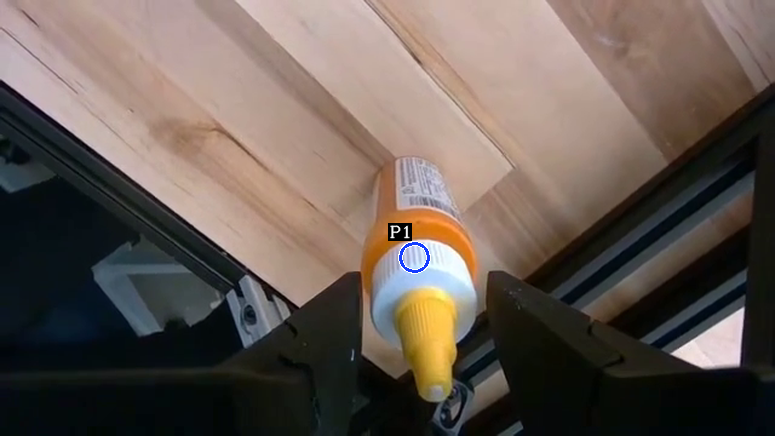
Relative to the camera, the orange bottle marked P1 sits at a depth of 10 centimetres.
